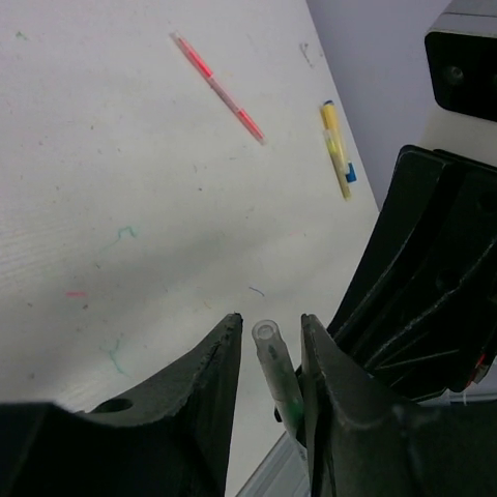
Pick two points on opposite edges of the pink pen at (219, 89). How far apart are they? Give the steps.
Physical span ≈ 15.0 cm
Edges: (173, 33), (264, 142)
Apparent span = √((264 - 173)² + (142 - 33)²) = 142 px
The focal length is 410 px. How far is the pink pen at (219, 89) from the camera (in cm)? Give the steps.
Depth = focal length · physical span / apparent span = 410 · 15.0 / 142 = 43.3 cm
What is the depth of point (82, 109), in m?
0.294
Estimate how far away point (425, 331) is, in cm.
16.5
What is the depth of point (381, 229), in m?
0.173
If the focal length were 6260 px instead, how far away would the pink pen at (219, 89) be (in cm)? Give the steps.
Depth = focal length · physical span / apparent span = 6260 · 15.0 / 142 = 661.3 cm
